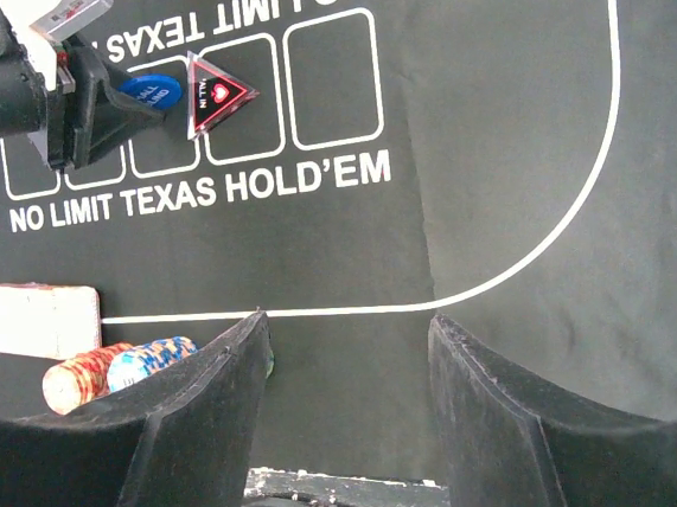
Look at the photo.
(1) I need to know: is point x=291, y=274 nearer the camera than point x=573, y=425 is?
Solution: No.
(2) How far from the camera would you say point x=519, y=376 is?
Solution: 9.2 centimetres.
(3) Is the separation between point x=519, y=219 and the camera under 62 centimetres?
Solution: Yes.
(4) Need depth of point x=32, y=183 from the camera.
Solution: 45.7 centimetres.
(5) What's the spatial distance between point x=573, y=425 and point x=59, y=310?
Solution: 46.7 centimetres.
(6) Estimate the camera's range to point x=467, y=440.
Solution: 9.9 centimetres.
